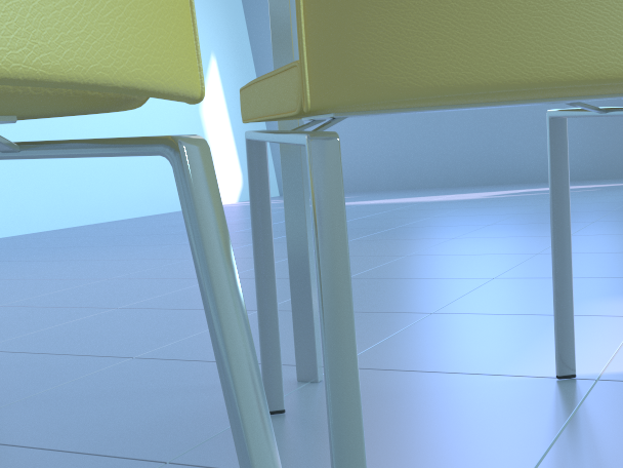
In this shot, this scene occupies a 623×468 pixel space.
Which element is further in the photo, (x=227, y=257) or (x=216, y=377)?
(x=216, y=377)

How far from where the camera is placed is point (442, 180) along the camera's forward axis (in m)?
5.85

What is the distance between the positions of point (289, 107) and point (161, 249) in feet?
8.18

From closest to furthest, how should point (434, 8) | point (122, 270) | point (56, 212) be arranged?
point (434, 8), point (122, 270), point (56, 212)

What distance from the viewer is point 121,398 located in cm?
120

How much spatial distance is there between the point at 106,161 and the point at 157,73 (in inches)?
184

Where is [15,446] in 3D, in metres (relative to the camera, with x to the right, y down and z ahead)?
(-0.33, 0.23, 1.03)

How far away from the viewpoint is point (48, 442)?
40.6 inches

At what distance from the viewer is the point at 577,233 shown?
268 centimetres

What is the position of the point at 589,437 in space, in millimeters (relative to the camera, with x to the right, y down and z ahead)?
(274, 200, 907)

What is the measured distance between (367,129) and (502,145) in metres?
0.93

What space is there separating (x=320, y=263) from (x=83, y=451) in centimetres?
48

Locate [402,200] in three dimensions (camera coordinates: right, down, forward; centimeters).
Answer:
(48, -18, 485)

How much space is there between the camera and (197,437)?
1008mm

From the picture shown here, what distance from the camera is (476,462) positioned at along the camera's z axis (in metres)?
0.86

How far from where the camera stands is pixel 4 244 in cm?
390

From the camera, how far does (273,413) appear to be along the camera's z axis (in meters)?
1.07

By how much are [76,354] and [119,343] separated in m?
0.09

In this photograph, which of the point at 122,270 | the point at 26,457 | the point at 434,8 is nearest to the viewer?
the point at 434,8

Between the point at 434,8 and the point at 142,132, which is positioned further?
the point at 142,132

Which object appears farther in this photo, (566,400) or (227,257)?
(566,400)

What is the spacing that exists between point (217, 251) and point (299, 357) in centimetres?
78

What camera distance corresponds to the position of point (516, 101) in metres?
0.76
